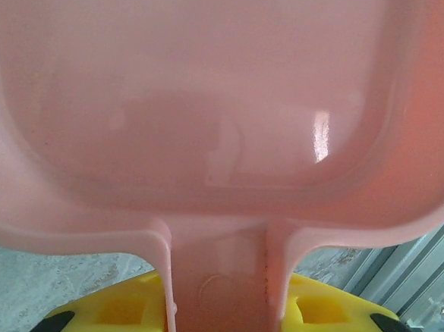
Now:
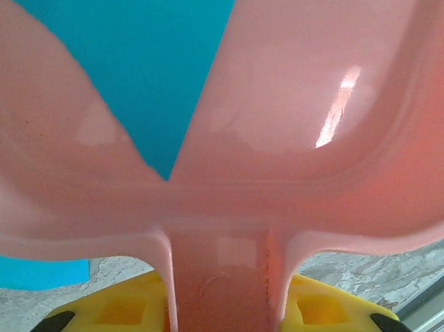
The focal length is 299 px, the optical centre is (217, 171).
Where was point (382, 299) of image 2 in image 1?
hidden
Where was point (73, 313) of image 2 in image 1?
on the gripper
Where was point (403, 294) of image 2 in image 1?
hidden
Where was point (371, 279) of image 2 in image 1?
hidden
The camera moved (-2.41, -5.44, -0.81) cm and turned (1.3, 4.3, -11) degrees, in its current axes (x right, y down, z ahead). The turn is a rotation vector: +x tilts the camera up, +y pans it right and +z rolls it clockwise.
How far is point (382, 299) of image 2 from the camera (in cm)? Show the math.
Same point in image 1: hidden, so can't triangulate
Estimated depth ≈ 19.2 cm
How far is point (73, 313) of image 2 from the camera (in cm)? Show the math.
Same point in image 1: it moves with the camera, so can't triangulate
Estimated depth ≈ 5.9 cm
